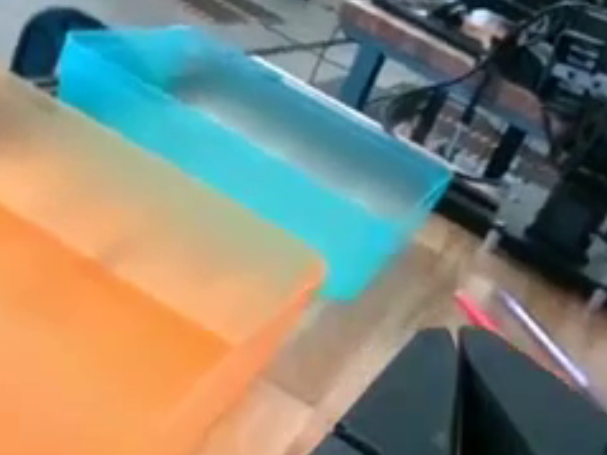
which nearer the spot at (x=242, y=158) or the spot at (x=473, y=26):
the spot at (x=242, y=158)
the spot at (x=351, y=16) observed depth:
1749 millimetres
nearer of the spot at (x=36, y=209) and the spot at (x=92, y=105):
the spot at (x=36, y=209)
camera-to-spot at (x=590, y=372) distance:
584 millimetres
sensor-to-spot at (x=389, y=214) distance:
688 millimetres
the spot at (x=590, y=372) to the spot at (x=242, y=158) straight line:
295 millimetres
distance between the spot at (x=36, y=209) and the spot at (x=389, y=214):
311 millimetres
